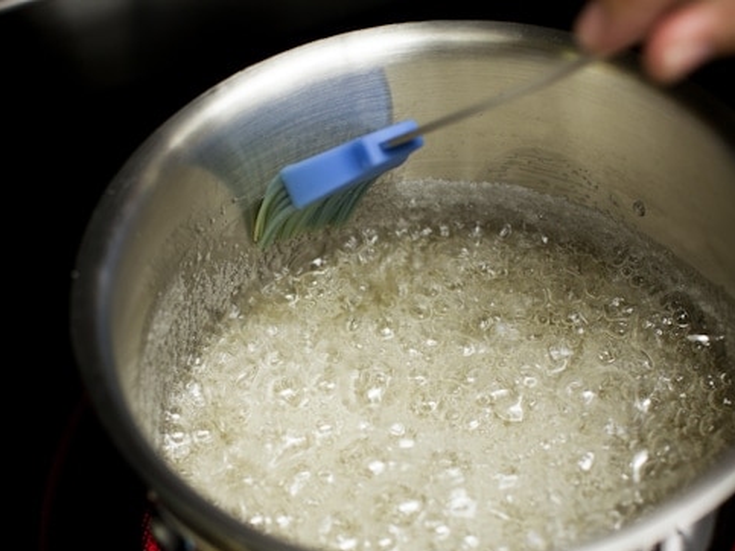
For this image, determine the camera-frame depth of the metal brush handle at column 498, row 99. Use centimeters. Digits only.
43.8

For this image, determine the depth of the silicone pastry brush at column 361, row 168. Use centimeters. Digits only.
46.4

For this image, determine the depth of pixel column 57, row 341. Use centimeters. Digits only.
50.8

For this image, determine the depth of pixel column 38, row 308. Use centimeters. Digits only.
51.0

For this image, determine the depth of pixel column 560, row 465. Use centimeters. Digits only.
45.4

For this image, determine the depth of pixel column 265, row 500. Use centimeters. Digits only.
45.3

